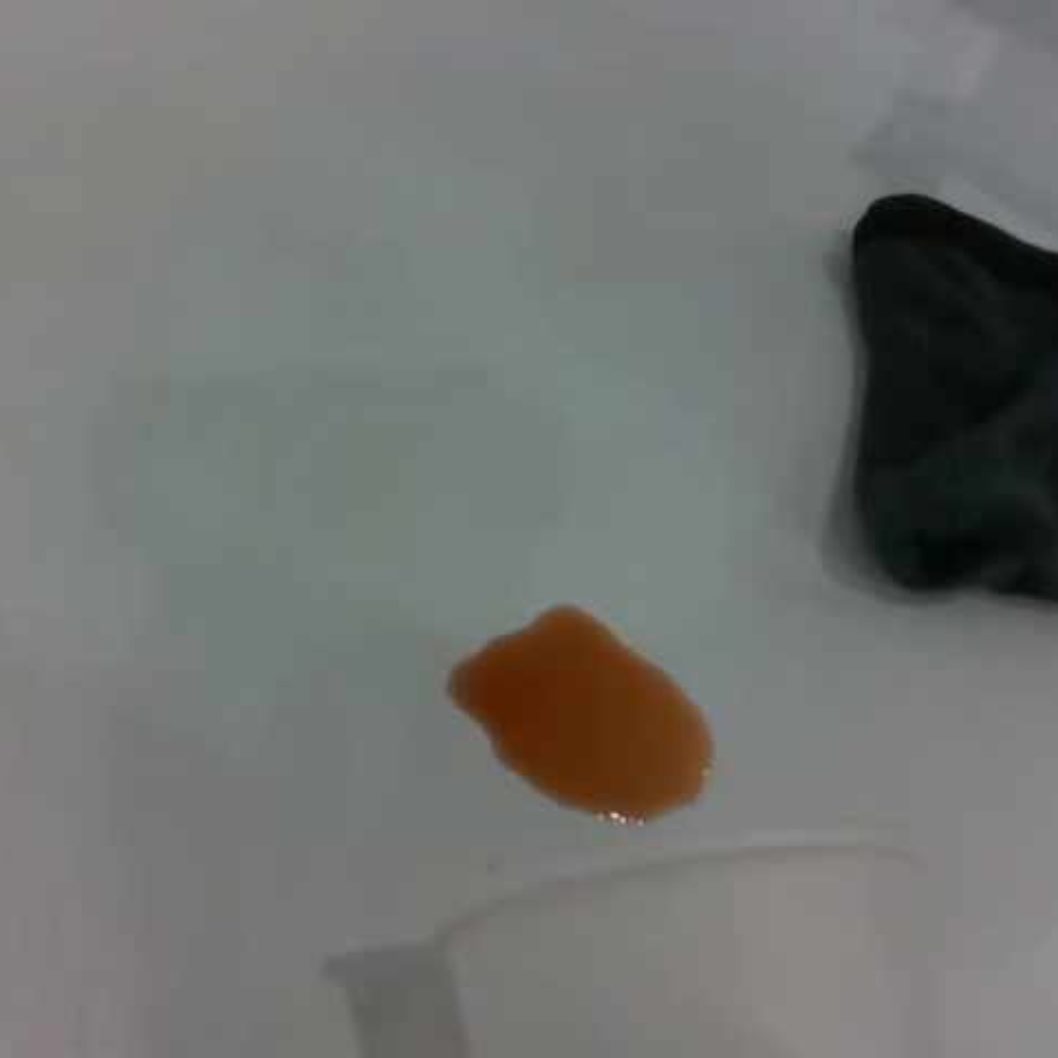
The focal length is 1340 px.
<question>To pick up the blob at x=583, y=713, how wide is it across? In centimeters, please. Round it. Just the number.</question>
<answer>5</answer>
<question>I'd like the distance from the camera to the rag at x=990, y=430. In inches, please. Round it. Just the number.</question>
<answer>11</answer>
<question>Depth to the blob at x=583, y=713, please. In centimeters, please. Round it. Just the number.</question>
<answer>26</answer>
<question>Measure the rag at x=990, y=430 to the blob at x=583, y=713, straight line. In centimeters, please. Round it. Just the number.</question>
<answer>11</answer>
